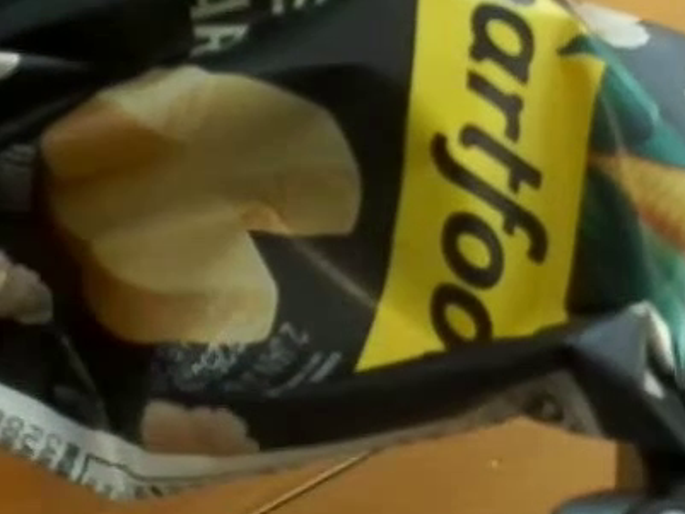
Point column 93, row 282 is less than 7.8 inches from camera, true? Yes.
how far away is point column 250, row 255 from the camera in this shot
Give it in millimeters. About 147 millimeters.
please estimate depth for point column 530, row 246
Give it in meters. About 0.144 meters.
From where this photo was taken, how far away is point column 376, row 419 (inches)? About 5.7 inches.
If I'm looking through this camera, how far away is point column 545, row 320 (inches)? About 5.6 inches.
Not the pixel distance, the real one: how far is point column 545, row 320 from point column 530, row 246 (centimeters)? About 0.9 centimeters.
